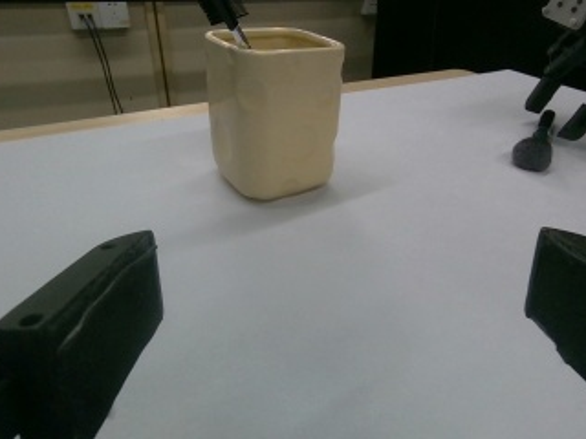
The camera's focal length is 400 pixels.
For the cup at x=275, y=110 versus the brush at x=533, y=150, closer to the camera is the cup.
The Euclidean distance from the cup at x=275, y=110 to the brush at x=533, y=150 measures 25.2 cm.
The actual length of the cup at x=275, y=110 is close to 13.5 cm.
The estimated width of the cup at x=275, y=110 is 9.4 cm.
